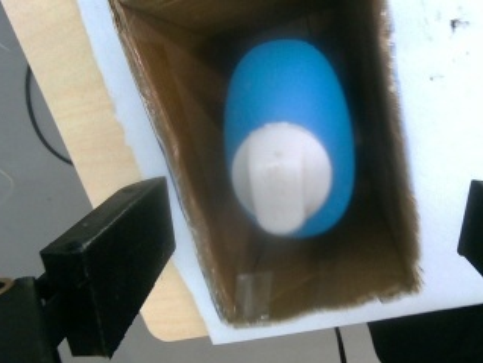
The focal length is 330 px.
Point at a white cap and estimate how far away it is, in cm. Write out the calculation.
Location: (281, 169)
Endpoints: (246, 139), (316, 210)
Size in pixels = sqrt((316 - 246)**2 + (210 - 139)**2) = 100 px
True size ~ 3.2 cm
Distance from the camera = focal length * true size / size in pixels = 330 * 3.2 / 100 = 10.6 cm
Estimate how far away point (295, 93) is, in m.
0.120
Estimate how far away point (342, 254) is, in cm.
19.2
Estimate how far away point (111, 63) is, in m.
0.305
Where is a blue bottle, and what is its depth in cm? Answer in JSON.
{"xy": [287, 125], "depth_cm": 10.8}
